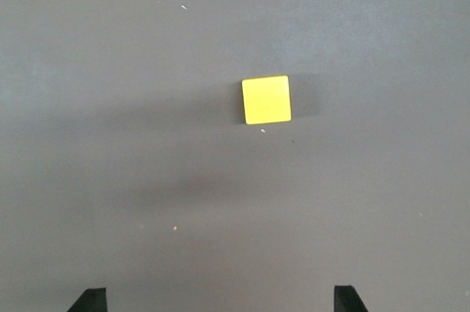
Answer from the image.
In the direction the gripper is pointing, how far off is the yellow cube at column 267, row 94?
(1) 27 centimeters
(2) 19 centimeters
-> (1)
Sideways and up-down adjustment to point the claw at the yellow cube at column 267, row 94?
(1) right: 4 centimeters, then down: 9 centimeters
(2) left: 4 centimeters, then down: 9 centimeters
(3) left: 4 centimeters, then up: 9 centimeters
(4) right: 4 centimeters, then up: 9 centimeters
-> (4)
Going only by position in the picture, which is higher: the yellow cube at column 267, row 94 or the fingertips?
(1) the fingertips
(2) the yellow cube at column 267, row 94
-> (2)
